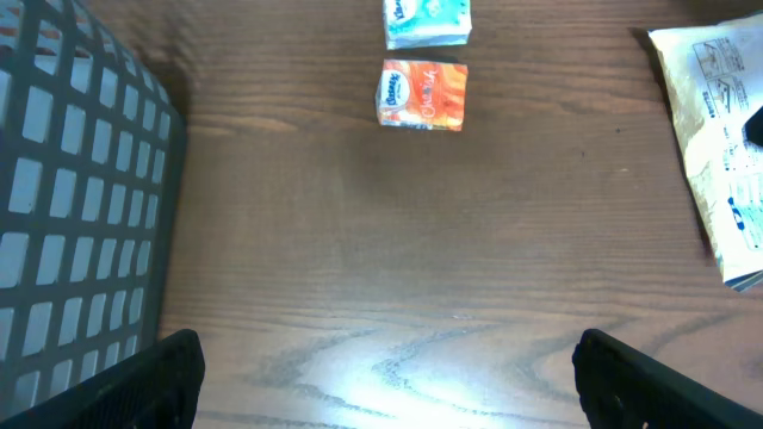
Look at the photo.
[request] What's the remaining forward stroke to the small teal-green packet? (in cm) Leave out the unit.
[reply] 30.1
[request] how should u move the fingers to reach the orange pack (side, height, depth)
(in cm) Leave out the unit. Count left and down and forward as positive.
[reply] [-3.2, -2.5, 27.2]
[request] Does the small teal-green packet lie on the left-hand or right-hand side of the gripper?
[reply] right
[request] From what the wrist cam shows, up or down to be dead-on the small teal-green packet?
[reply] up
